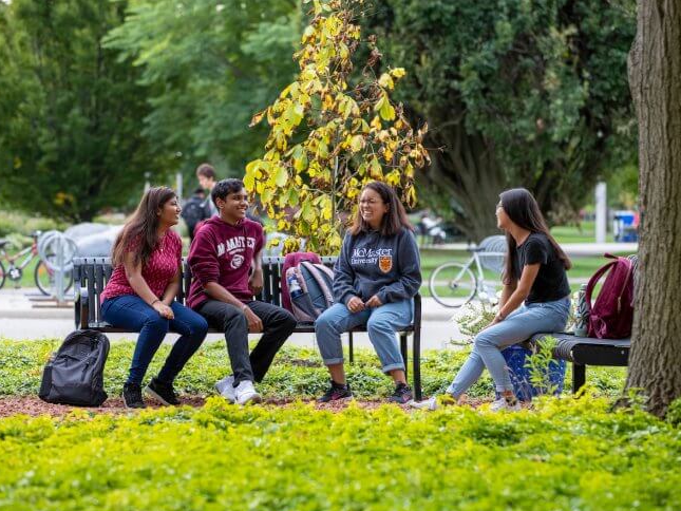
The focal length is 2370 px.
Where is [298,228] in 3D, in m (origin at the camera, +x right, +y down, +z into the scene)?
(-0.36, -0.23, 20.26)

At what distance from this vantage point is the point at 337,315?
16501 mm

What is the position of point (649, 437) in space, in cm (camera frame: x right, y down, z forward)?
(145, 86, 1116)

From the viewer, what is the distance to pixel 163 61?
214ft

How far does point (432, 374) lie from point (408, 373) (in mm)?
285

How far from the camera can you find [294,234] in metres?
20.7

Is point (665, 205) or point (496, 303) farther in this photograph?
point (496, 303)

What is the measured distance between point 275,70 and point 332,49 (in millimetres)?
44045

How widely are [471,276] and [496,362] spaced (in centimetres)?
2224

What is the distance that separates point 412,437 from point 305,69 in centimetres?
922

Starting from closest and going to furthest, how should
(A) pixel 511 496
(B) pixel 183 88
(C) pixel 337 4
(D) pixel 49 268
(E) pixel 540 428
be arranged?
(A) pixel 511 496, (E) pixel 540 428, (C) pixel 337 4, (D) pixel 49 268, (B) pixel 183 88

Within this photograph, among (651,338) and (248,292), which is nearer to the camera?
(651,338)

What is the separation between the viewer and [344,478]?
9.46 meters

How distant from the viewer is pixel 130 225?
1632cm

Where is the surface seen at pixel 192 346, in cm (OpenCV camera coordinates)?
(-102, 63, 1629)

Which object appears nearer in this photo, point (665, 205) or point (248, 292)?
point (665, 205)

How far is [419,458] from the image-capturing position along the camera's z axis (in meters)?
10.1

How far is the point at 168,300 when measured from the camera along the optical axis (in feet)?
54.1

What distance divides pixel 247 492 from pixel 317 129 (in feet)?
38.1

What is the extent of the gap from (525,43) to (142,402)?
3750 centimetres

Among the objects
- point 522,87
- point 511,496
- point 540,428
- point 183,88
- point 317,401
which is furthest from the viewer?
point 183,88

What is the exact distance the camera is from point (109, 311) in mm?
16273

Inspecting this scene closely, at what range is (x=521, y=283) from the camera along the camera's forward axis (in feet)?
49.6
